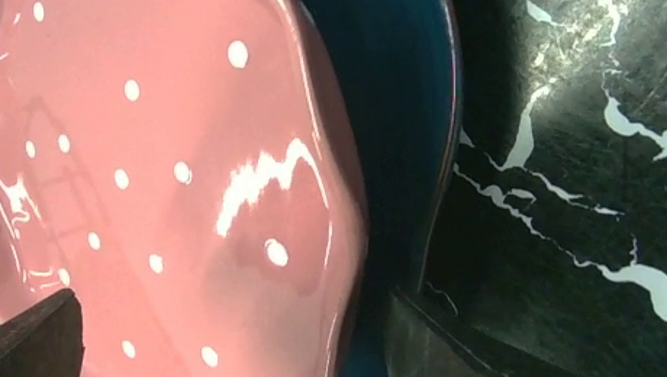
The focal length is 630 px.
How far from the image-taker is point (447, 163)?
155 mm

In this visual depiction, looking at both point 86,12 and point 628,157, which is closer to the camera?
point 628,157

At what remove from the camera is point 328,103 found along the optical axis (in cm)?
13.2

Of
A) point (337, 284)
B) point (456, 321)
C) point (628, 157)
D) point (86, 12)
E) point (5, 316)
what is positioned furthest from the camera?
point (5, 316)

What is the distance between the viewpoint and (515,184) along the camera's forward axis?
17.7 centimetres

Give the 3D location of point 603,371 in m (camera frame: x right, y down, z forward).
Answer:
(0.071, 0.049, 0.175)

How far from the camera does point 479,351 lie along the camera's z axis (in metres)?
0.10

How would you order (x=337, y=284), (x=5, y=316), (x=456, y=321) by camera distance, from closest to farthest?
(x=456, y=321), (x=337, y=284), (x=5, y=316)

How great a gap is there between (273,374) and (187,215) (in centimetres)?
5.2

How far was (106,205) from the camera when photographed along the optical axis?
0.654 ft

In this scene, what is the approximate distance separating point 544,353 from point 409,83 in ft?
0.28

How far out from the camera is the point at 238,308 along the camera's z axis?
178 mm

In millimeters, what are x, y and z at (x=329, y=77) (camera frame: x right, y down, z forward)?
(-1, -23, 134)

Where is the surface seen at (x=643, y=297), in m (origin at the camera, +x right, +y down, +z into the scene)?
(0.076, 0.028, 0.167)

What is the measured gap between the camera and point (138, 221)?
0.634 ft

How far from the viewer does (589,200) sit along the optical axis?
16.9 cm

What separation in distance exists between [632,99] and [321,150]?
0.08m

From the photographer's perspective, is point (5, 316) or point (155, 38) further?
point (5, 316)

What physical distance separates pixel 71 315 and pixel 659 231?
0.458 ft

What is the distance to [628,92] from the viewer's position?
160 mm

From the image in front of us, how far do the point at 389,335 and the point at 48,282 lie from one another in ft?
0.46

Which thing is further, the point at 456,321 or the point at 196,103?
the point at 196,103

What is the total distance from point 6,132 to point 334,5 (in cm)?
13.1
